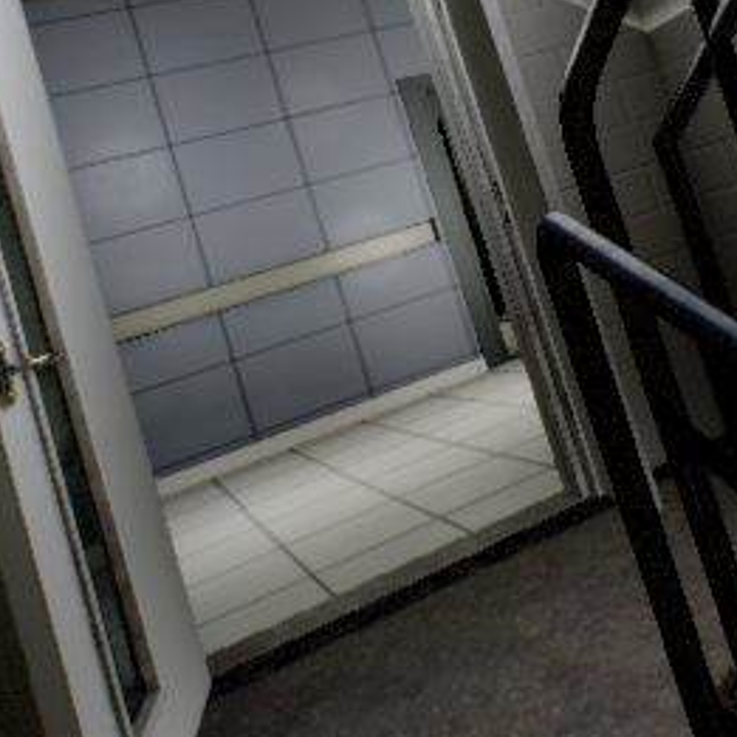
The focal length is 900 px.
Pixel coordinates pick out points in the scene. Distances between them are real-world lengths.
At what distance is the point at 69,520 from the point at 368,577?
1444 mm

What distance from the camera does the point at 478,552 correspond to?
9.92 feet

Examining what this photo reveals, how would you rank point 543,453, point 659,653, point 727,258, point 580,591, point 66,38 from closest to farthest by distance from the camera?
point 659,653 < point 580,591 < point 727,258 < point 543,453 < point 66,38

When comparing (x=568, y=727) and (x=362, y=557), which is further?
(x=362, y=557)

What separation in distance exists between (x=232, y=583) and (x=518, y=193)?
181 centimetres

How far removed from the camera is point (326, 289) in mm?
6214

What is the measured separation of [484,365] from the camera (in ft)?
21.4

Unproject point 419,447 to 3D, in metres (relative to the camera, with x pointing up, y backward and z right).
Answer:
(-0.37, -4.82, 0.27)

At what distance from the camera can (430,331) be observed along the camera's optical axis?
6435mm

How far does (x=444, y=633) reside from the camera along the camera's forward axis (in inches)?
99.5

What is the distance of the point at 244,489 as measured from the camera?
5276 millimetres

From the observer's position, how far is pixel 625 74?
3.18 meters

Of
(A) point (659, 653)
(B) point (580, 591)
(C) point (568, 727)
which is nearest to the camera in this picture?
(C) point (568, 727)

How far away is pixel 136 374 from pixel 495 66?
12.5 feet

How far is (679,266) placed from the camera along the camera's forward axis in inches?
128

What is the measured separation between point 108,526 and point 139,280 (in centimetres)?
390

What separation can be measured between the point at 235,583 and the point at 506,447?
1318 millimetres

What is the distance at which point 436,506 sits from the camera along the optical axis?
3.68 m

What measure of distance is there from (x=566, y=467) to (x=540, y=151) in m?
1.14

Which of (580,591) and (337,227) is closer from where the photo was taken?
(580,591)

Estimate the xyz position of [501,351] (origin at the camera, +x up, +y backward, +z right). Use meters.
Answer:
(0.15, -6.56, 0.97)

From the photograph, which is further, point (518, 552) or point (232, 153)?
point (232, 153)

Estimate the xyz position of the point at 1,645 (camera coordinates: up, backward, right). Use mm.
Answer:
(-683, -2648, -945)
